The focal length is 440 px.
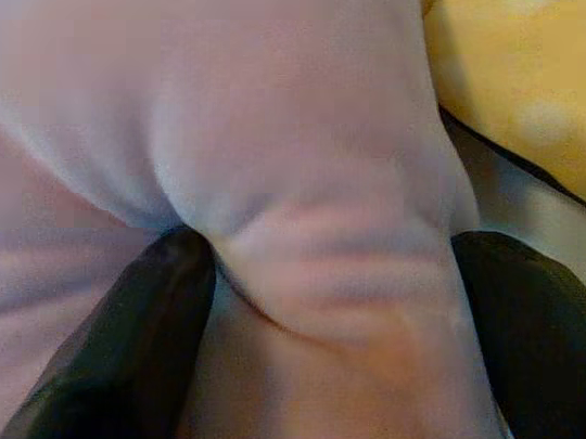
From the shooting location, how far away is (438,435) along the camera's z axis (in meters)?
0.074

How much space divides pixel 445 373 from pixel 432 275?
0.017 m

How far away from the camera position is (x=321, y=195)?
79mm

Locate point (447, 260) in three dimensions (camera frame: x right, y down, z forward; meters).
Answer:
(0.030, 0.008, 0.085)

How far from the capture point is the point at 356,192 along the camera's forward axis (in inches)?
3.09

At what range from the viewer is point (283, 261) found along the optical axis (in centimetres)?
8.3

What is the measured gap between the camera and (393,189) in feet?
0.263

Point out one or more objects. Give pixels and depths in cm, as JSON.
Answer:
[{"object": "pillow", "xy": [321, 221], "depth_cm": 7.9}]

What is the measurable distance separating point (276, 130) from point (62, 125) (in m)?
0.041

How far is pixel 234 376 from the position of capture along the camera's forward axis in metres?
0.085

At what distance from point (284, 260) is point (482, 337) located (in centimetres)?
4.1

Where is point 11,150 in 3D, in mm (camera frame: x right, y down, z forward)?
(-55, -14, 87)

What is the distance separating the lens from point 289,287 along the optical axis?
8.3 centimetres

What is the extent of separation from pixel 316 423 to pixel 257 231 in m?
0.035

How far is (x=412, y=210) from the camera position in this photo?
0.268 ft
